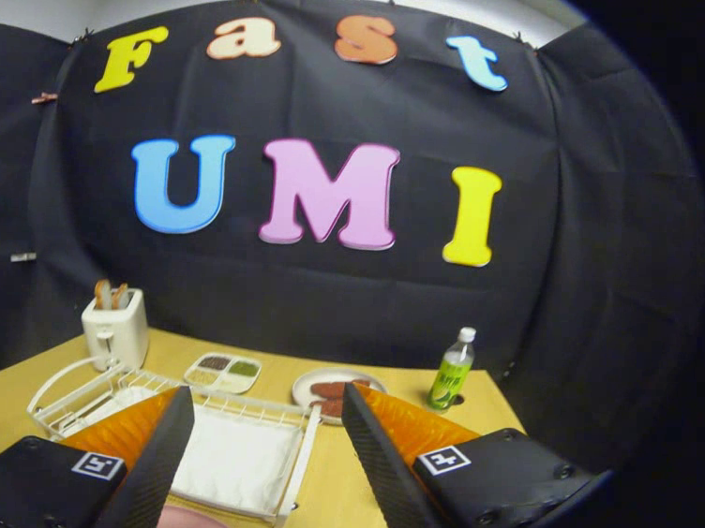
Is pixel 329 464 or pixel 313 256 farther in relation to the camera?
pixel 313 256

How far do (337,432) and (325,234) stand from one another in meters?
0.516

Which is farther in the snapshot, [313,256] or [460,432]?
[313,256]

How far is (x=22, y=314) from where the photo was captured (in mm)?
557

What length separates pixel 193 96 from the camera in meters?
0.655

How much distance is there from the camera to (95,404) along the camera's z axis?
0.351 metres

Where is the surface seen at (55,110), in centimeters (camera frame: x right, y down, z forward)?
(-99.5, -67.3, 56.2)

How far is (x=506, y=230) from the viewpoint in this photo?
0.818 meters

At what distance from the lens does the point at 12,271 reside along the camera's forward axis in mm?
514

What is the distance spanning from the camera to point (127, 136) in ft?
2.113

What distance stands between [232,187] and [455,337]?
779 millimetres

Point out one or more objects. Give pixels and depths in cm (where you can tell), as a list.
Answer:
- pale wooden tabletop (337, 526)
- white wire dish rack (243, 456)
- small white divided dish (222, 373): 57.9 cm
- white toaster (115, 330): 44.8 cm

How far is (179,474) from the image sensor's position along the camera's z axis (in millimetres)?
278

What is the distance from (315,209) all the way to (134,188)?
20.42 inches

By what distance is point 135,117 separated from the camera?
638 millimetres

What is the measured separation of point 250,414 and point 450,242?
664 millimetres

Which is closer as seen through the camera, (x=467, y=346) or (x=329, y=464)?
(x=329, y=464)

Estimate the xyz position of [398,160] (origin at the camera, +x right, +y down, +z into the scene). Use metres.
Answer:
(0.133, -0.301, 0.751)
